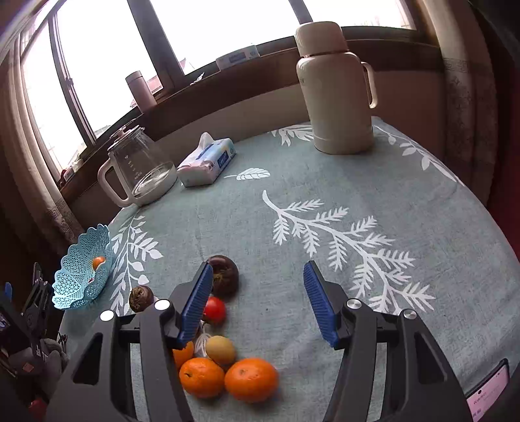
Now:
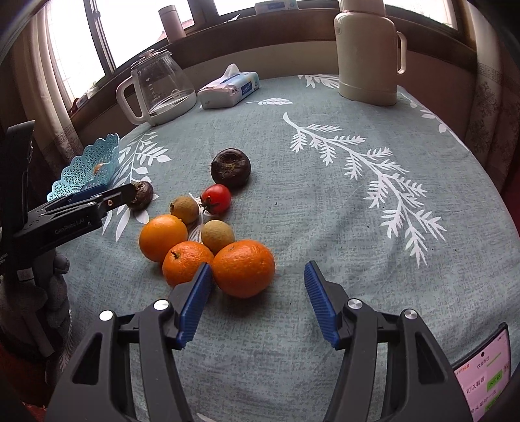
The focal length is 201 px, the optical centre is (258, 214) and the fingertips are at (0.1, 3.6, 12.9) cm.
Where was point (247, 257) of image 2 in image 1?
[255, 377]
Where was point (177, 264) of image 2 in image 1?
[191, 382]
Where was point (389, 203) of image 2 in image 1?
[375, 288]
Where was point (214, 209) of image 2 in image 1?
[213, 322]
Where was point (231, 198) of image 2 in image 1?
[225, 306]
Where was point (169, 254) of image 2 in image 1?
[183, 374]
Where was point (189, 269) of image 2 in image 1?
[203, 385]
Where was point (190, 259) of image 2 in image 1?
[202, 377]
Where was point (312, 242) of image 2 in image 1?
[303, 346]
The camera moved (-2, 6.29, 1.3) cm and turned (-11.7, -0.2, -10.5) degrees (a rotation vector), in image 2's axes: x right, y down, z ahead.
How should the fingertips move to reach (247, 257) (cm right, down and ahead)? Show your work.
Same point in image 1: (255, 377)
Lens distortion: too large to triangulate
Estimated depth ≈ 11.3 cm
Right of the camera = (x - centre x) × depth / focal length = (247 - 258) × 11.3 / 201 = -0.6 cm
Down from the camera = (y - centre y) × depth / focal length = (257 - 214) × 11.3 / 201 = 2.4 cm
From the fingertips = (right, down, depth) - fingertips = (-0.6, 2.4, 11.3) - (0.1, 3.6, 12.9) = (-0.7, -1.2, -1.6) cm
If I closed now, would that point be between the fingertips? maybe
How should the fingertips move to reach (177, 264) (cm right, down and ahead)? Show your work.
Same point in image 1: (191, 382)
Lens distortion: too large to triangulate
Estimated depth ≈ 12.1 cm
Right of the camera ≈ -5.3 cm
Down from the camera ≈ 3.3 cm
From the fingertips = (right, down, depth) - fingertips = (-5.3, 3.3, 12.1) - (0.1, 3.6, 12.9) = (-5.4, -0.3, -0.8) cm
If I closed now, would that point be between the fingertips? no
